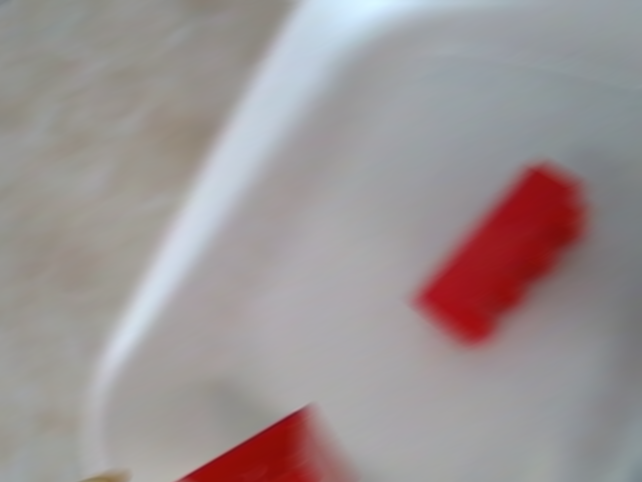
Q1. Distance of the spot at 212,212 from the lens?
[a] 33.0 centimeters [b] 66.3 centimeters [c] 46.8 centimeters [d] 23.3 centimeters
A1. d

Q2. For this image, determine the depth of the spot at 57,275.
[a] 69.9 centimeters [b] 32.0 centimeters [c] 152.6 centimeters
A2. b

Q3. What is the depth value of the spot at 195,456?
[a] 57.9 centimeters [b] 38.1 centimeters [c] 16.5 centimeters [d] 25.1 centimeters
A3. d

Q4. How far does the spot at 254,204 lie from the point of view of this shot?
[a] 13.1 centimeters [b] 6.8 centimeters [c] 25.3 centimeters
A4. c

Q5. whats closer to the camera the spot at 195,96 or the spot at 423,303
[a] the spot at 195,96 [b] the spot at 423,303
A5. b

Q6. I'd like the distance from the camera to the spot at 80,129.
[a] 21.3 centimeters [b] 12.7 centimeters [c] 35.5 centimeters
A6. c

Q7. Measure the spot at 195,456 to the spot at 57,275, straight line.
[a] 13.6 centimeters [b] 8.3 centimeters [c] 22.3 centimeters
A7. a

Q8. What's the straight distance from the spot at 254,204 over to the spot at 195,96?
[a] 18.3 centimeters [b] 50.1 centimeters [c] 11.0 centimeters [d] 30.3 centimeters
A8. c

